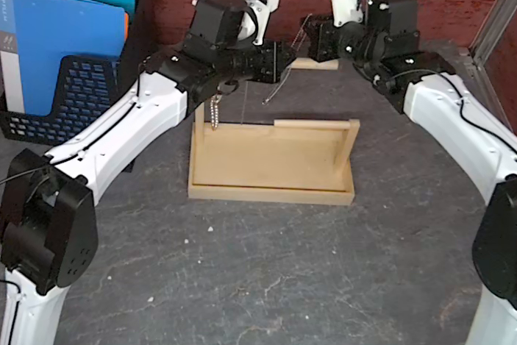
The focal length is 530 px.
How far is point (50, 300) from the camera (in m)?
0.567
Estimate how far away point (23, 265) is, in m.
0.577
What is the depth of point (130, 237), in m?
0.939
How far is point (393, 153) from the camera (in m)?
1.059
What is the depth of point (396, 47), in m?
0.707
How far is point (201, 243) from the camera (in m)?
0.936
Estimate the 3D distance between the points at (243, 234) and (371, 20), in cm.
44.3
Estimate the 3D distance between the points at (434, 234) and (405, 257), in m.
0.079
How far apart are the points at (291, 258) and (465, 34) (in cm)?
70.5
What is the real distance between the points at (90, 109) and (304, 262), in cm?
45.9
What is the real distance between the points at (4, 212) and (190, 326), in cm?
42.4
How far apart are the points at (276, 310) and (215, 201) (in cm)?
21.8
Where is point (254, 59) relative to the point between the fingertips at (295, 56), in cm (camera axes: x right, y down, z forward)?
-7.5, 1.2, -9.2
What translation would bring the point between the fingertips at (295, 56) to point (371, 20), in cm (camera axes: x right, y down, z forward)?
7.9, -3.7, -13.5
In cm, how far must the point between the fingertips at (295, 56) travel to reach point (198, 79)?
26.1
